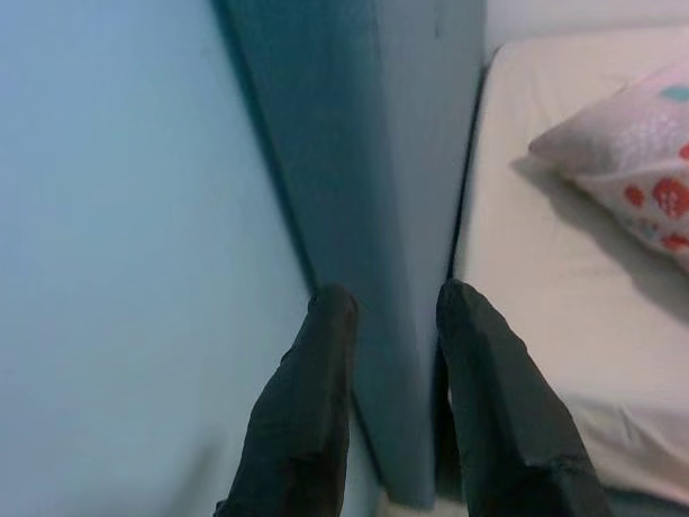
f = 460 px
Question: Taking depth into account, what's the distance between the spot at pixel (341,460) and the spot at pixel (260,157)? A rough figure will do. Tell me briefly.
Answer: I get 0.26 metres.

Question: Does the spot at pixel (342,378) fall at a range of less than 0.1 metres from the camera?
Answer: Yes.

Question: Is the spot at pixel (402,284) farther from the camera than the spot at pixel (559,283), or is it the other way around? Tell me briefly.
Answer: The spot at pixel (559,283), it's more distant.

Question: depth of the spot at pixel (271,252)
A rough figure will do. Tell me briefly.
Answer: I'd estimate 0.34 metres.

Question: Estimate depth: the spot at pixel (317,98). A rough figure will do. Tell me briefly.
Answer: Roughly 0.25 metres.

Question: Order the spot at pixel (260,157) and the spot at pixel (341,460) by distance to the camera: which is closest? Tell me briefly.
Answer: It's the spot at pixel (341,460).

